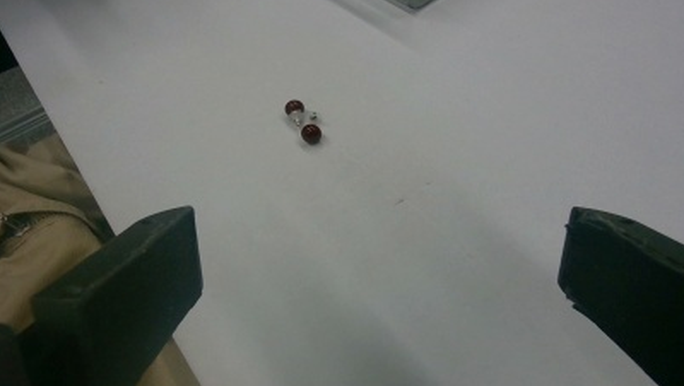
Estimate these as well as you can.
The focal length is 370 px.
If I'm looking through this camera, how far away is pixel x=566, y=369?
14.4 cm.
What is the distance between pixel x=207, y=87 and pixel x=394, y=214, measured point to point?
15.2 cm.
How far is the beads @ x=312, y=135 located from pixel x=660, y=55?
22.3 cm.
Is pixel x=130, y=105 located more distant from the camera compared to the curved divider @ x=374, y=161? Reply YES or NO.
Not visible.
